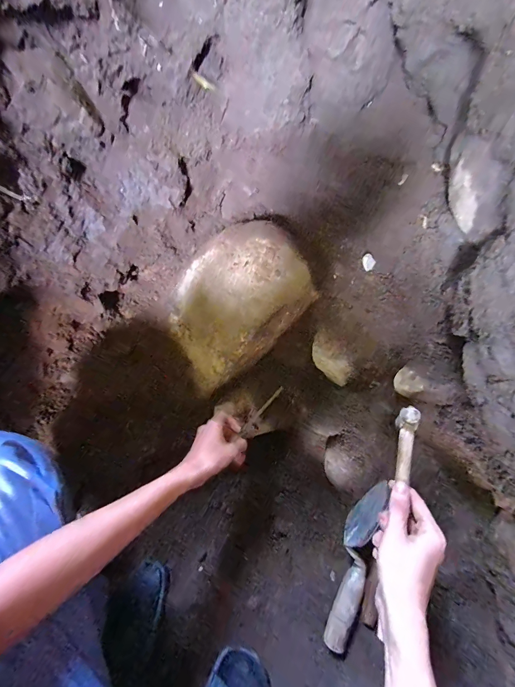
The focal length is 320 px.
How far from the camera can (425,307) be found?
0.527 m

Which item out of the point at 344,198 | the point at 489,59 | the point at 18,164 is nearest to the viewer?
the point at 489,59

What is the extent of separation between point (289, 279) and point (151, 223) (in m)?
0.264

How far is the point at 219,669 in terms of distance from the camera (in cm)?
51.2

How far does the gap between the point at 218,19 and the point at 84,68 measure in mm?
194

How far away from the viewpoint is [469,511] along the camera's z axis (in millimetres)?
493

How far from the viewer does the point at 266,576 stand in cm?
58.6

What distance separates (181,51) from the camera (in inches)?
17.99

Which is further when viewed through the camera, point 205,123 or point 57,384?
point 57,384

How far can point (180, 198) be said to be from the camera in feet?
1.805

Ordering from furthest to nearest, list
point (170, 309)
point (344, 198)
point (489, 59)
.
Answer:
1. point (170, 309)
2. point (344, 198)
3. point (489, 59)

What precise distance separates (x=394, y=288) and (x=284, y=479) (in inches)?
17.49

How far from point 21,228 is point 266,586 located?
71.5 centimetres

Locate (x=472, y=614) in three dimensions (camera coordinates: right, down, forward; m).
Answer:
(0.318, 0.400, 0.469)

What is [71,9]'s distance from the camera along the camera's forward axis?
38.2 cm

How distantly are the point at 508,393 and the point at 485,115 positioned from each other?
318mm

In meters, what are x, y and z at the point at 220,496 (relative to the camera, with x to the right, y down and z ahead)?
(-0.076, 0.319, 0.663)

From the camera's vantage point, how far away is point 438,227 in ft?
1.545

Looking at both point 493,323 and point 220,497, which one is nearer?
point 493,323

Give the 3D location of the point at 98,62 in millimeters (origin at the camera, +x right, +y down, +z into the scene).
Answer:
(-211, -373, 422)

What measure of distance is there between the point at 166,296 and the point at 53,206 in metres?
0.249

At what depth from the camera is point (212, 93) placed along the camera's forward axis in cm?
50.1
